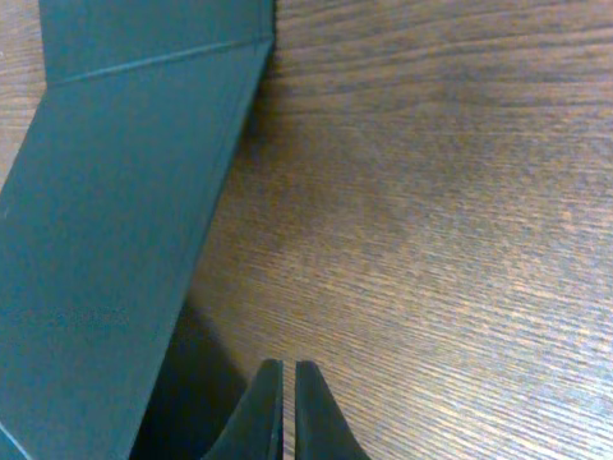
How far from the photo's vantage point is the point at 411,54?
133 millimetres

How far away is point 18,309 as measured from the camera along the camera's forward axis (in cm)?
18.9

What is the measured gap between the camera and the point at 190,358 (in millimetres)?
222

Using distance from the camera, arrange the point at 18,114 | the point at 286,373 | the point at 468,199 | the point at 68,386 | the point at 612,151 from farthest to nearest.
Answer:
1. the point at 18,114
2. the point at 286,373
3. the point at 68,386
4. the point at 468,199
5. the point at 612,151

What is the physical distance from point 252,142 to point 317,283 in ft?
0.216

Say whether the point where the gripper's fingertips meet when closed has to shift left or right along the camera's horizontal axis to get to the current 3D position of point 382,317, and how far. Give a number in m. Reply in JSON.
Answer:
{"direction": "right", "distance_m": 0.032}

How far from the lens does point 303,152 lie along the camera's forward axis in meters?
0.163

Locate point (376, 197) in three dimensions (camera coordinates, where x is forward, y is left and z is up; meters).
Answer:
(0.147, -0.024, 0.011)

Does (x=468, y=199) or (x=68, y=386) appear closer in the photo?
(x=468, y=199)

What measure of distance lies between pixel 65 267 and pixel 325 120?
0.429 ft

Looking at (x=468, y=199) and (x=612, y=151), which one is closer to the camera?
(x=612, y=151)

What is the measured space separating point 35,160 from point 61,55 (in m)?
0.073

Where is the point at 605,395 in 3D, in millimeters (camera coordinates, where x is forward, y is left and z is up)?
(115, -81, -45)

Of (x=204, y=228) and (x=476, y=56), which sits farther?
(x=204, y=228)

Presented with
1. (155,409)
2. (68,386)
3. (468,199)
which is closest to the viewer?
(468,199)

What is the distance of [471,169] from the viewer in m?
0.128

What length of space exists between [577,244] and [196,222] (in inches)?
4.61

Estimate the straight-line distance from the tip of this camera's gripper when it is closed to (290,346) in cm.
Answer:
8.6

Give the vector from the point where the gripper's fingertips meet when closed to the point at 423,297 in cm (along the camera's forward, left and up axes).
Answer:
(4.7, -4.4, 1.2)

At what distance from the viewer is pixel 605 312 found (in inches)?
4.43

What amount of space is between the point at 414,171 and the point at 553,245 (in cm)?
4.6

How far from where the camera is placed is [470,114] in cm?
12.6

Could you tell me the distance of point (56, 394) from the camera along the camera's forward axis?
0.154 m

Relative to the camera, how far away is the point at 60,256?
0.610 feet

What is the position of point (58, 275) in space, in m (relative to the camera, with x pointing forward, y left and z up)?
(0.182, 0.112, -0.020)

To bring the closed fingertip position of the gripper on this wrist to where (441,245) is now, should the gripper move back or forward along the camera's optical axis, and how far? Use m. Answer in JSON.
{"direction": "forward", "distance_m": 0.041}

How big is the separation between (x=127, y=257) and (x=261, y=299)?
2.36 inches
